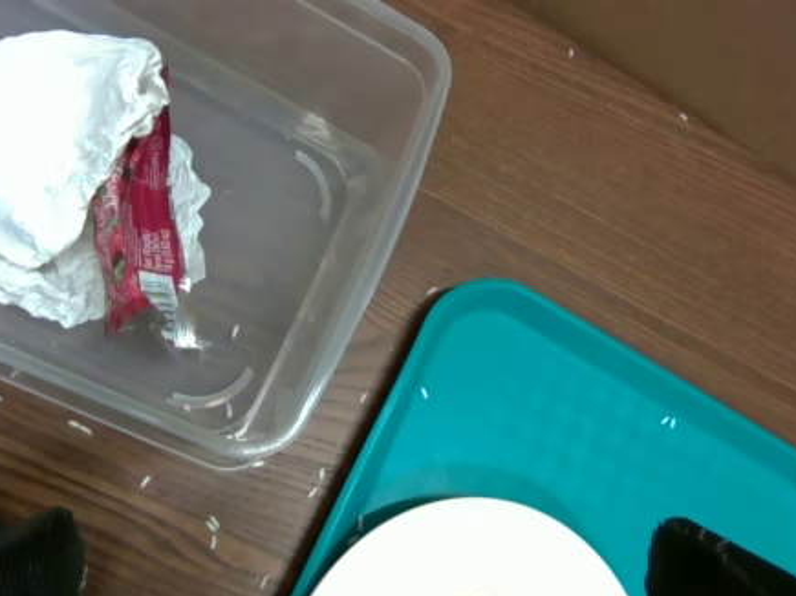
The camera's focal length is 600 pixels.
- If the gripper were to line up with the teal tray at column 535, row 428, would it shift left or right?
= right
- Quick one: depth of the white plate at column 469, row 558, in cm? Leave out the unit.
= 28.8
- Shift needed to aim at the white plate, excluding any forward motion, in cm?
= 5.0 right and 15.4 down
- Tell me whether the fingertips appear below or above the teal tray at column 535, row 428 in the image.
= below
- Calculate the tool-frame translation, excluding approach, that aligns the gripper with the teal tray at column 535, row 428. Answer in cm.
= 9.2 right and 12.0 down
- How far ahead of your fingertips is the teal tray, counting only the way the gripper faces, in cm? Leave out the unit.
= 19.9
